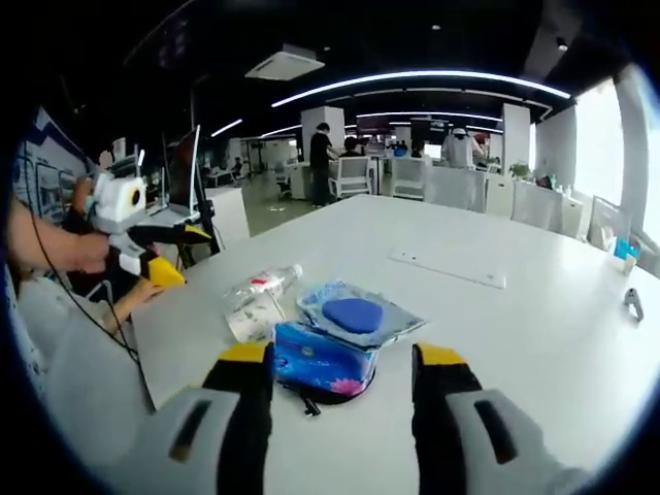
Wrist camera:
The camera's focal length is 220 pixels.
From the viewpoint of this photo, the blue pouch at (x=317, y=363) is 9.7 inches away.
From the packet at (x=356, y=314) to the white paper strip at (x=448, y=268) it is 11.2 inches.
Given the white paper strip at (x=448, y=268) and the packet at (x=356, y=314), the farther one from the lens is the white paper strip.
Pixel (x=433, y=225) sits 28.2 inches from the camera.
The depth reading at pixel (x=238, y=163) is 204.5 inches.
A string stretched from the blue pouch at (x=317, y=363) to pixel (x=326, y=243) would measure 16.2 inches.
